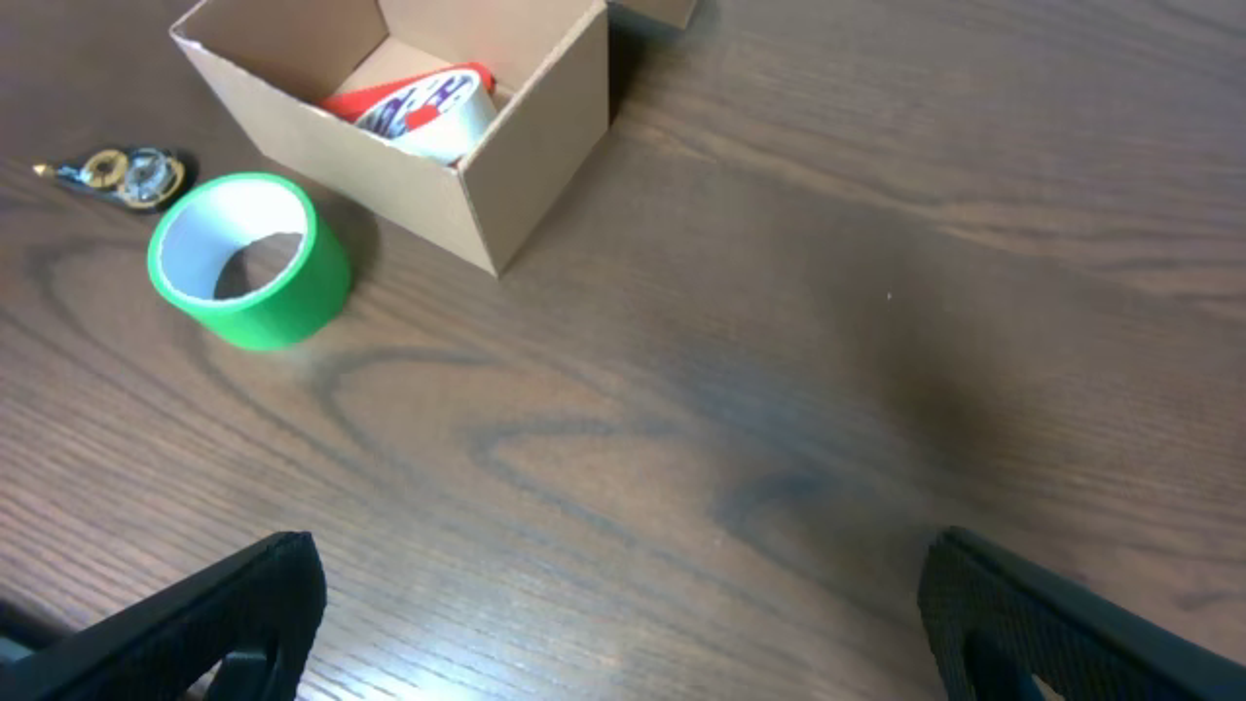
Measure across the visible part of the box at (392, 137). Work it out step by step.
True size: about 21.9 cm
Opposite edges: (250, 137), (598, 137)
Apparent size = 598 - 250 = 348 px
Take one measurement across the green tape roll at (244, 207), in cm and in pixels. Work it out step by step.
True size: about 9.9 cm
Opposite edges: (185, 196), (317, 328)
Apparent size = sqrt((317 - 185)^2 + (328 - 196)^2) = 187 px
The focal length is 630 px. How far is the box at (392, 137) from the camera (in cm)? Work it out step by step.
Distance = focal length * true size / apparent size = 630 * 21.9 / 348 = 39.6 cm
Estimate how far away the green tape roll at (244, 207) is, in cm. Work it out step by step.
Distance = focal length * true size / apparent size = 630 * 9.9 / 187 = 33.4 cm
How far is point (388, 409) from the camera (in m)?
0.348
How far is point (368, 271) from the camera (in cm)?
38.2
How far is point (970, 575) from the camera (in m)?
0.082
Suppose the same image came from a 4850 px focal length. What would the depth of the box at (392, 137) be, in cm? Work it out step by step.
Distance = focal length * true size / apparent size = 4850 * 21.9 / 348 = 305.2 cm
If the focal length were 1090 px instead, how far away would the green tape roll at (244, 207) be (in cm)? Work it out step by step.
Distance = focal length * true size / apparent size = 1090 * 9.9 / 187 = 57.7 cm
